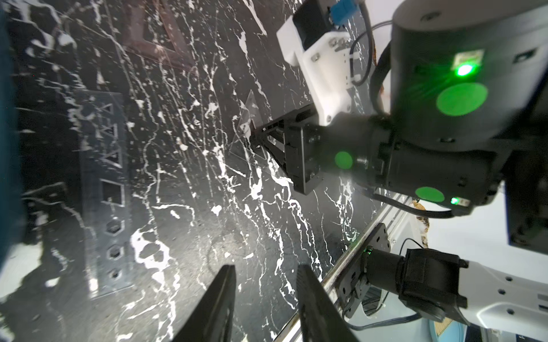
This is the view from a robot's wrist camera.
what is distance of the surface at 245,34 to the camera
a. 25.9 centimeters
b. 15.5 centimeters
a
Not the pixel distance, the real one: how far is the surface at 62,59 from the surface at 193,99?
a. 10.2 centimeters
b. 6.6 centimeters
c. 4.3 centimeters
a
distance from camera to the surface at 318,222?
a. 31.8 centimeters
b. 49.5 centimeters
a
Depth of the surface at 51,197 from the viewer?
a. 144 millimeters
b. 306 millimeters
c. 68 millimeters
a
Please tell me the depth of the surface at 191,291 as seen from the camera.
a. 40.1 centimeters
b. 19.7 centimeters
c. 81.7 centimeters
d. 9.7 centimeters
b
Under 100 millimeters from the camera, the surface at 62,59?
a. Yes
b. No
b
